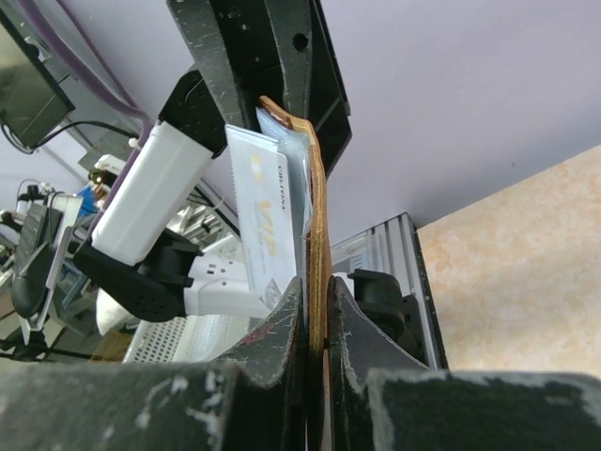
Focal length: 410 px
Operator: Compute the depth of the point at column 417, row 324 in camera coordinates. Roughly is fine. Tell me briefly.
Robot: I'd estimate 58 cm.
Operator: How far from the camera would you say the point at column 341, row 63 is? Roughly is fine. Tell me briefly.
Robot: Close to 63 cm.
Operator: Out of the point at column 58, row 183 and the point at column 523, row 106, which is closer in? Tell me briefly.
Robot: That's the point at column 523, row 106.
